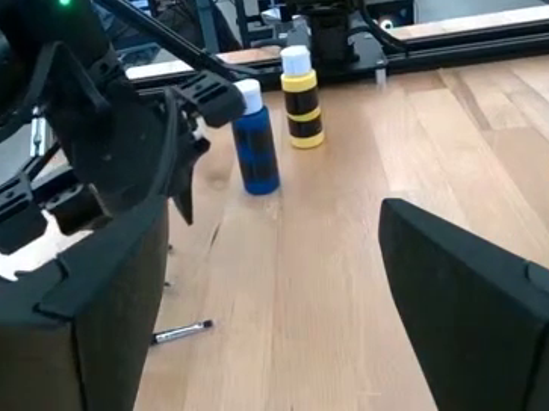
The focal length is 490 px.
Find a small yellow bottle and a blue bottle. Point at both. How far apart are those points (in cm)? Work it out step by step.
Small yellow bottle: pixel (304, 115), depth ≈ 47.8 cm
Blue bottle: pixel (251, 129), depth ≈ 41.0 cm
Offset across the image ≈ 5.6 cm
Depth offset = 47.8 - 41.0 = 6.8 cm
Straight-line distance = sqrt(offset across the image^2 + depth offset^2) = sqrt(5.6^2 + 6.8^2) = 8.8 cm
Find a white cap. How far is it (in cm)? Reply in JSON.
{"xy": [294, 55], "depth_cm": 45.7}
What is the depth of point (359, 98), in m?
0.57
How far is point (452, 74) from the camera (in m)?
0.58
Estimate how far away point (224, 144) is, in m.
0.54
